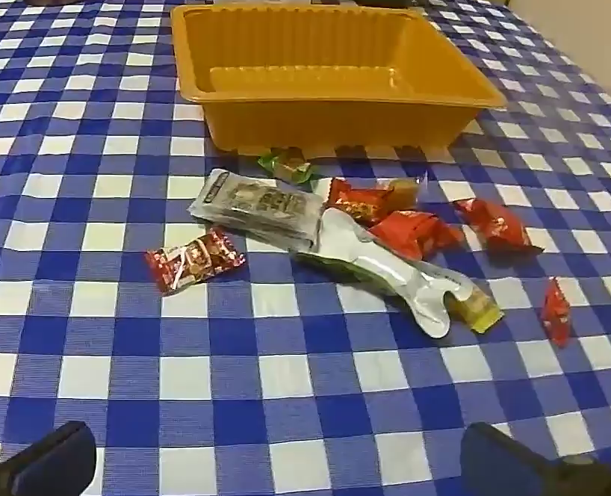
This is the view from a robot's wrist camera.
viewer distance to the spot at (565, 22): 77.3 centimeters.
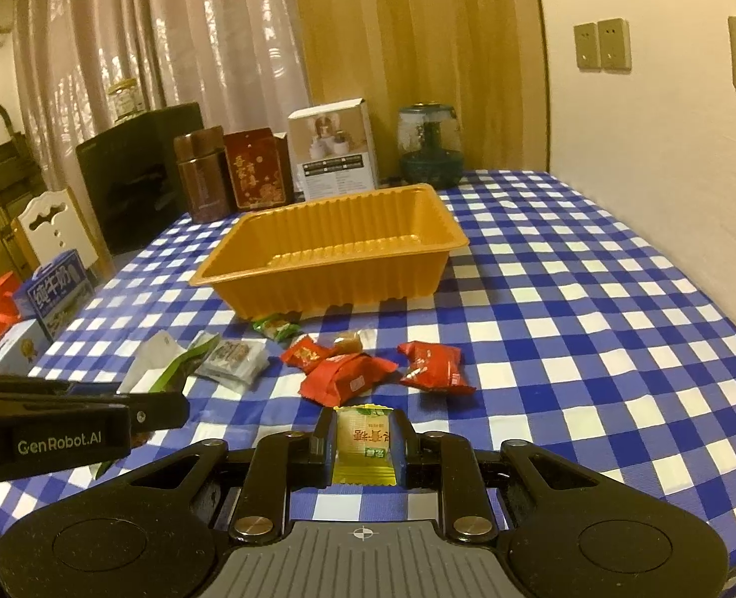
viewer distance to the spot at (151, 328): 40.0 centimeters.
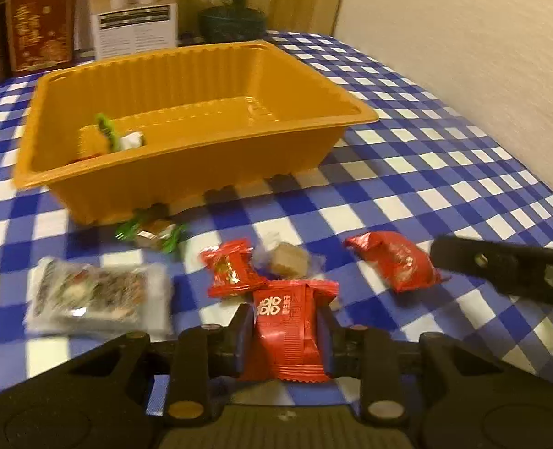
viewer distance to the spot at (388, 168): 33.0 centimeters.
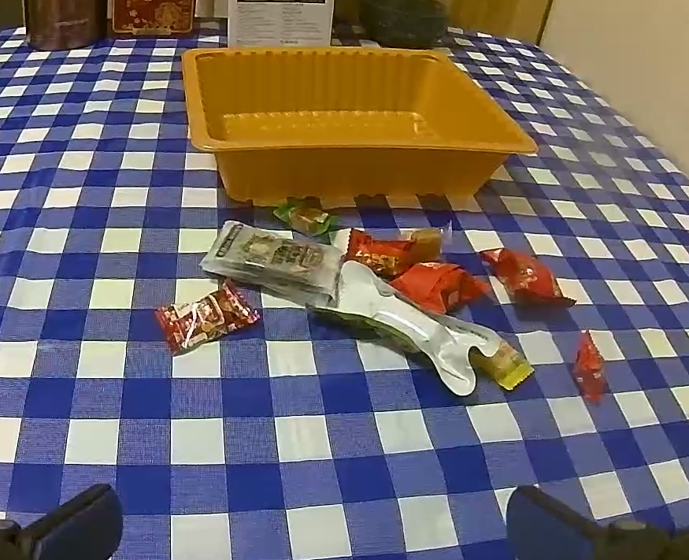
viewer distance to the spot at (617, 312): 42.0 centimeters.
